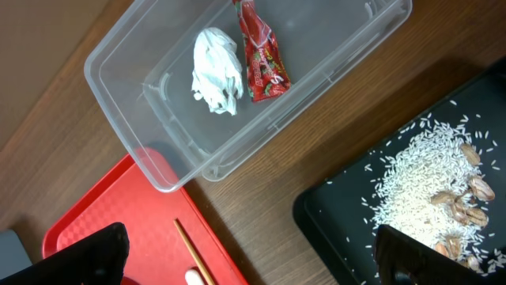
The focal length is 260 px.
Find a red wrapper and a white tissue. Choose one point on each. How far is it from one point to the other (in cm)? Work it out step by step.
Red wrapper: at (269, 84), depth: about 30.2 cm
White tissue: at (218, 68), depth: about 31.5 cm
Offset in the image plane: about 6.6 cm
Depth offset = 31.5 - 30.2 = 1.3 cm
Total distance = sqrt(offset in the image plane^2 + depth offset^2) = sqrt(6.6^2 + 1.3^2) = 6.7 cm
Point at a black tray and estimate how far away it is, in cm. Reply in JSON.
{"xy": [329, 210], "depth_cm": 30.6}
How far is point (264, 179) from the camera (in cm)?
33.1
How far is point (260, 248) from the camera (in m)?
0.333
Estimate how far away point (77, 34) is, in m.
0.423
